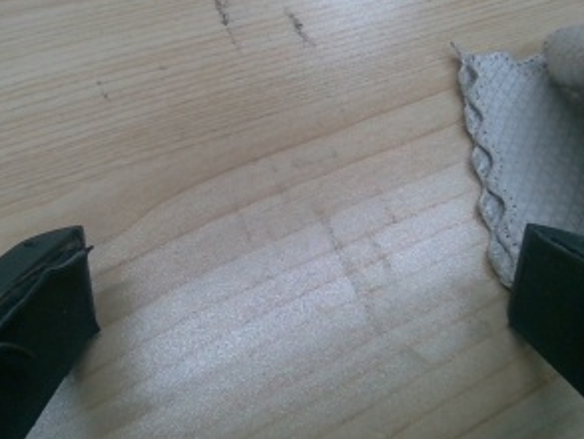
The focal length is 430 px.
camera depth of point (421, 328) - 0.100 meters
nearer item, point (24, 354) vs point (311, 50) - Point (24, 354)
distance camera to point (252, 404) - 0.090 meters
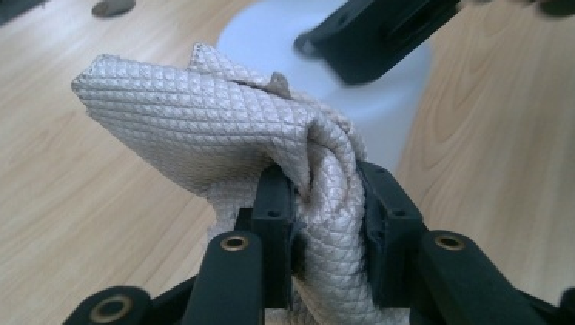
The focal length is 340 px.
camera depth of point (341, 245) - 0.071 meters
nearer item, point (549, 151) vs point (162, 142) - Point (162, 142)
distance camera to point (50, 176) - 0.250 meters
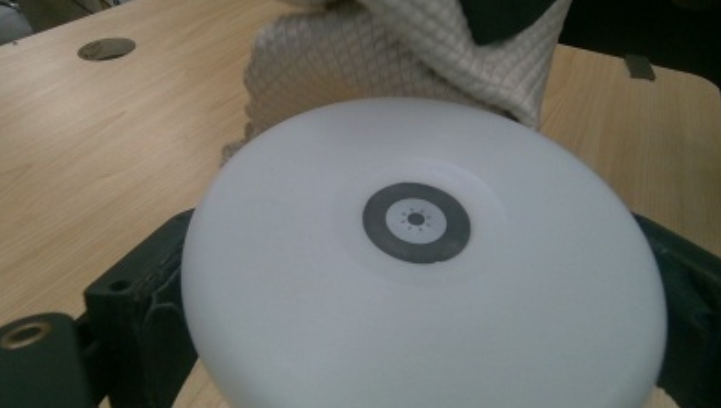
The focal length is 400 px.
camera depth of point (8, 52) - 0.356 meters
nearer item, point (86, 182) vs point (180, 344) - Point (180, 344)
distance camera to point (348, 288) - 0.057 meters
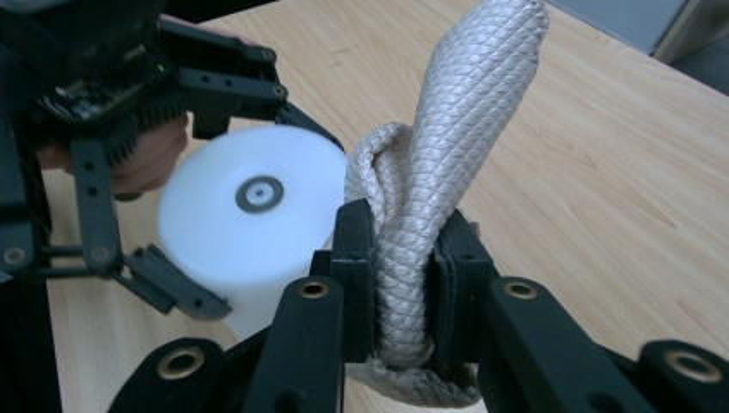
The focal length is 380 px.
camera depth of point (348, 315) - 0.076 meters
nearer item, point (203, 284) vs point (523, 203) - Point (203, 284)
distance camera to point (35, 197) - 0.127 meters
